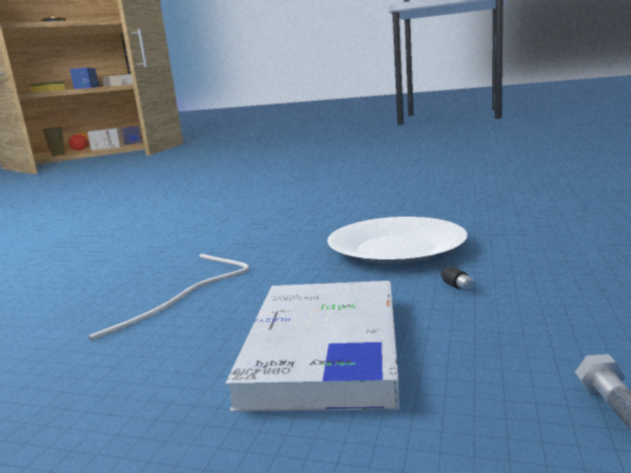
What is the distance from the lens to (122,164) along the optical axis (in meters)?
1.76

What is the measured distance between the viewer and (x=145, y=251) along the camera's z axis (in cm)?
77.1

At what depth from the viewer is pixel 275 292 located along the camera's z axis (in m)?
0.52

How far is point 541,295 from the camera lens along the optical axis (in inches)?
20.12

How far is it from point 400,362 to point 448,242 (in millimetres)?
268

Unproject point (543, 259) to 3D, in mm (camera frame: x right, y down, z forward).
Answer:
(261, 26, 599)

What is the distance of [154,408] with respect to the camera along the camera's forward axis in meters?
0.39

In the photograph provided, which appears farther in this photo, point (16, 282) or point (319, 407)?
point (16, 282)

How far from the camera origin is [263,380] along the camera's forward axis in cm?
36.8

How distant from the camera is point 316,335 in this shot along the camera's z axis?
0.42m

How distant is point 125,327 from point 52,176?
4.226 feet

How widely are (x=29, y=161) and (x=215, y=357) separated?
153.2cm

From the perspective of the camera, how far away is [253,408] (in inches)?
14.77

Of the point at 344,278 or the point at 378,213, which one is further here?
the point at 378,213

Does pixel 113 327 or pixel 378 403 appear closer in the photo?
pixel 378 403

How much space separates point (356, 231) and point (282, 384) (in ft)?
1.26

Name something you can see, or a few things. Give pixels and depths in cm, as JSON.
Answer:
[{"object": "book", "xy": [319, 351], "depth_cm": 40.0}, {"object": "plate", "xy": [397, 238], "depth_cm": 70.7}, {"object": "plug", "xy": [456, 278], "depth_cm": 53.6}]

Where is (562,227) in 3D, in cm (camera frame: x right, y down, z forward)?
(33.2, -1.3, 70.4)
